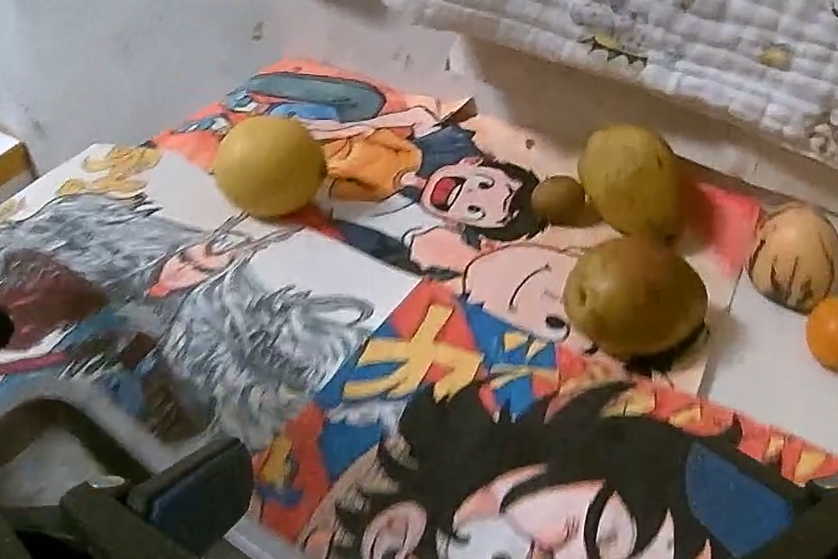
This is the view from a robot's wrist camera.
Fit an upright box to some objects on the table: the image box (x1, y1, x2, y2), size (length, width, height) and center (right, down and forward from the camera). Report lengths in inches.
small brown fruit: [563, 236, 707, 360], [2.5, 1.2, 1.9], [3.6, 0.6, 10.9] in

